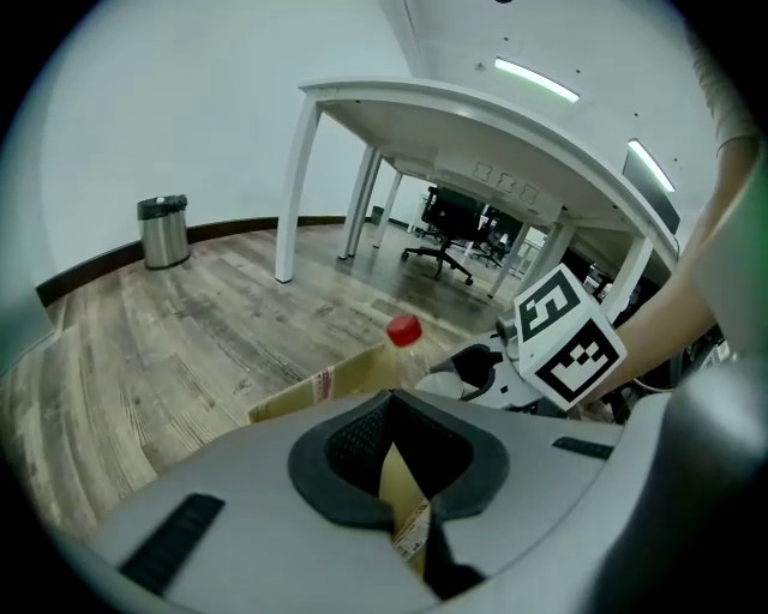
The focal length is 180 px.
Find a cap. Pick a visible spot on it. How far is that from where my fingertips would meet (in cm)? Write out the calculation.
Where the fingertips would meet: at (399, 387), depth ≈ 11.0 cm
Cap: at (403, 330), depth ≈ 15.6 cm
Ahead = object depth - fingertip depth = 15.6 - 11.0 = 4.6 cm
Right of the fingertips ≈ 0.7 cm
Down from the fingertips ≈ -3.0 cm
Straight-line distance = √(ahead² + right² + down²) = √(4.6² + 0.7² + (-3.0)²) = 5.5 cm
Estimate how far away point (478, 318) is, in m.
1.02
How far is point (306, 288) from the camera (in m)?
0.72
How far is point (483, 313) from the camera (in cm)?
111.5
